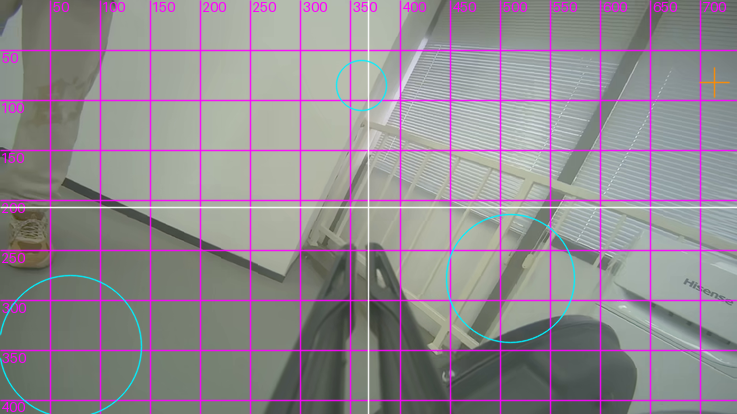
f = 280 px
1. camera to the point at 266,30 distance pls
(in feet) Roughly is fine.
I'd estimate 4 ft.
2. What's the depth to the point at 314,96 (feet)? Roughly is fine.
It's 4 ft away.
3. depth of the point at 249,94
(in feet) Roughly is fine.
4 ft or so.
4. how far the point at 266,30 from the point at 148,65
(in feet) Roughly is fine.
About 2 ft.
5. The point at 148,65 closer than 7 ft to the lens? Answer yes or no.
Yes.
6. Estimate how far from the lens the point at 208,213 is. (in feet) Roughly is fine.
It's about 4 ft away.
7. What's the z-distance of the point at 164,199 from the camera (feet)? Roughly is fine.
4 ft or so.
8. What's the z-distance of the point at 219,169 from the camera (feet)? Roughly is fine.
Approximately 4 ft.
